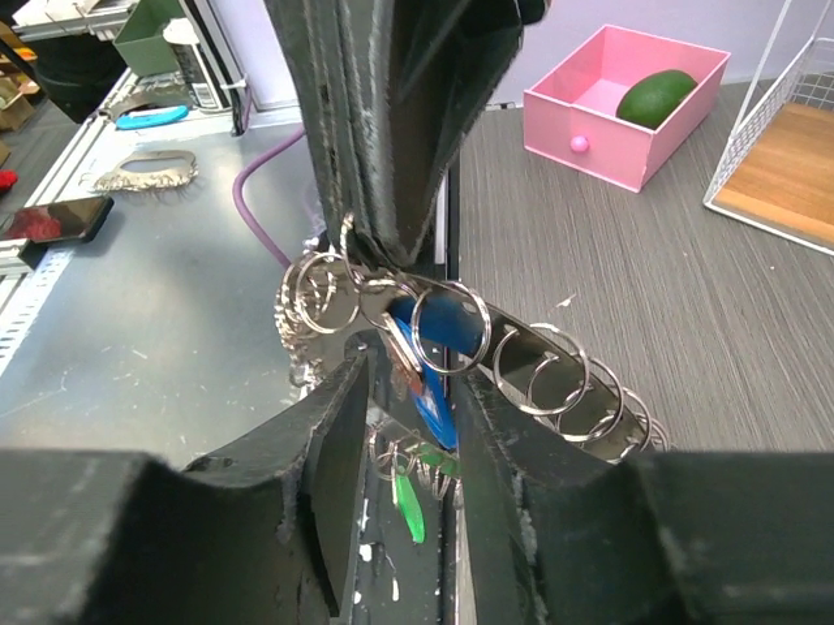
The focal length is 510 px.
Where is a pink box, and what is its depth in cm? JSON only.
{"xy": [571, 126], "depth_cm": 54.0}
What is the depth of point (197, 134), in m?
0.74
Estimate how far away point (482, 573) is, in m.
0.10
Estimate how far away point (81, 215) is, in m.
0.65
